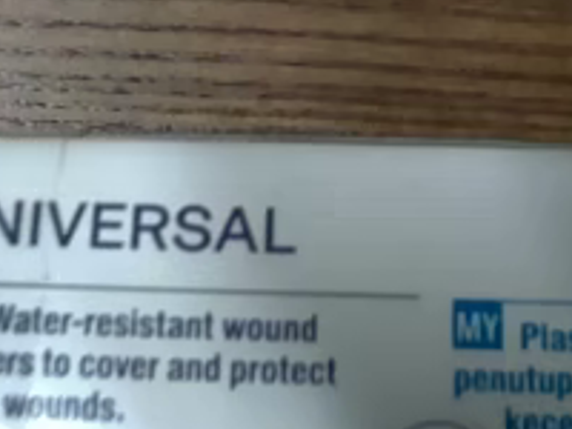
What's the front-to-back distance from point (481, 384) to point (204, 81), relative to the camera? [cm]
4.0
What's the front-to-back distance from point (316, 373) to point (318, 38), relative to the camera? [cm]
3.9
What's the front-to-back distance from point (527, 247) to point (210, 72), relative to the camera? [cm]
3.8
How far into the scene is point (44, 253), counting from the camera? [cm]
6.3
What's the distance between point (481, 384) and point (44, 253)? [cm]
3.1
